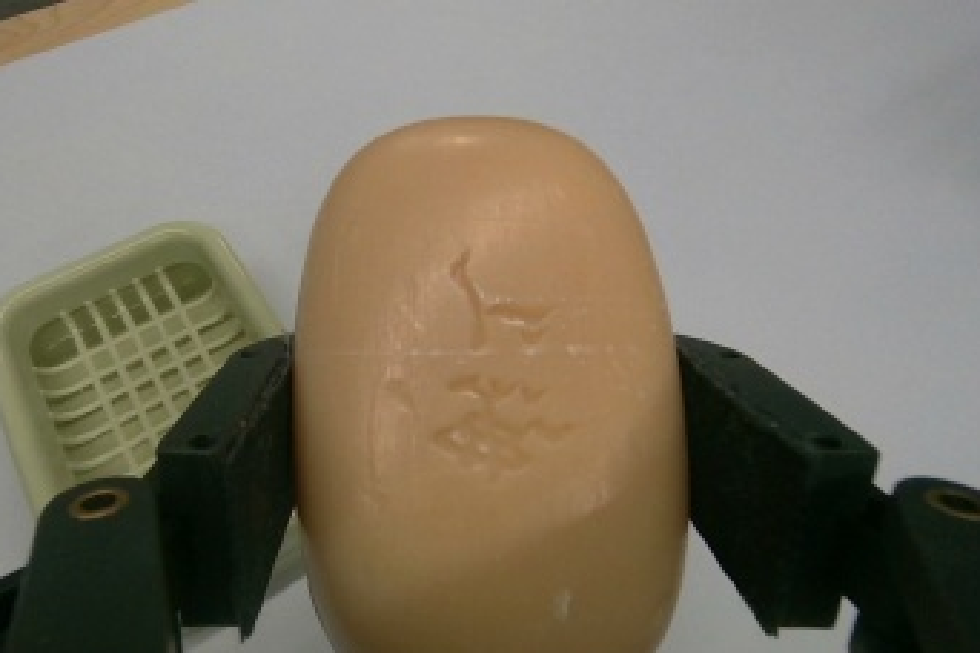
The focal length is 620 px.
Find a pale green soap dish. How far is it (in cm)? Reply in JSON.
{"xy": [110, 336], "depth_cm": 21.6}
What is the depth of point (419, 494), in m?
0.075
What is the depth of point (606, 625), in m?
0.074
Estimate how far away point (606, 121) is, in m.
0.299
